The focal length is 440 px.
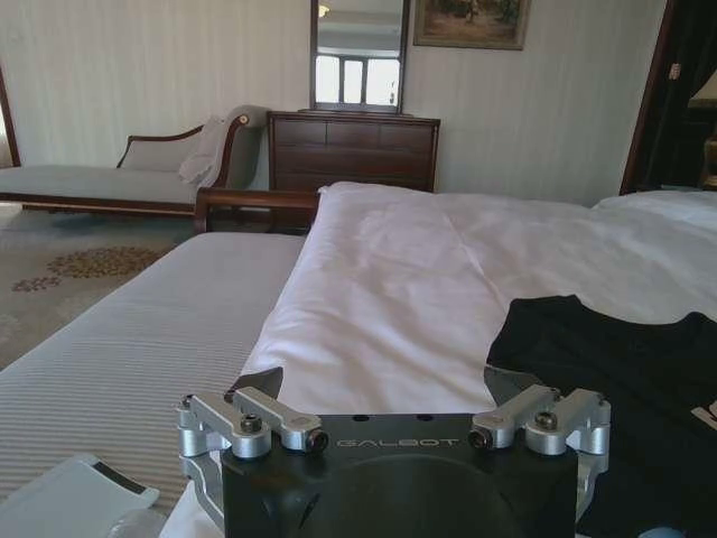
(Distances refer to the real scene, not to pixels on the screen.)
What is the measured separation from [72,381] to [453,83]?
3.19m

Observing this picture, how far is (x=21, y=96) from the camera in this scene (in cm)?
327.2

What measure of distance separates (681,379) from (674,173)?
3.50 metres

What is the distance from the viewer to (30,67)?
3.21 meters

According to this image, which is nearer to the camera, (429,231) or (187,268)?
(429,231)

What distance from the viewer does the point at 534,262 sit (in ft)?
2.65

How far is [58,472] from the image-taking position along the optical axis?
505mm

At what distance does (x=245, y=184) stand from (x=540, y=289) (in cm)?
283.0

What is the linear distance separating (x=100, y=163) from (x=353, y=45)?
7.037 ft

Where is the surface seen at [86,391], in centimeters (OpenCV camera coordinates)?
(-40.9, 17.6, 65.5)

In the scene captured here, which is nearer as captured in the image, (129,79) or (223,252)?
(223,252)

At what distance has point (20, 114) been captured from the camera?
3313 mm

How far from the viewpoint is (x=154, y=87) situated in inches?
128.04

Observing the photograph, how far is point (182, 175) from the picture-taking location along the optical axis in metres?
2.96

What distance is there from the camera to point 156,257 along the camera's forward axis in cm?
260.1

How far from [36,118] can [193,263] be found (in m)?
3.11

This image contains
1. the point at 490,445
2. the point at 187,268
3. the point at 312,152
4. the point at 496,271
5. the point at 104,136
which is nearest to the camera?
the point at 490,445

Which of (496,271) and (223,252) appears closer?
(496,271)

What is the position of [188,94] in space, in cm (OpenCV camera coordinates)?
(-127.6, -133.5, 326.9)

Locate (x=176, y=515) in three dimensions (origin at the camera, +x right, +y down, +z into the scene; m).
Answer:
(-0.132, 0.173, 0.314)

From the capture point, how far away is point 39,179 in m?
2.81

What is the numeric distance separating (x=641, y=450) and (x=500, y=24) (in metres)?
3.44

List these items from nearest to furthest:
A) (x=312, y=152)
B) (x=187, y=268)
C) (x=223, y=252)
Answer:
(x=187, y=268) → (x=223, y=252) → (x=312, y=152)
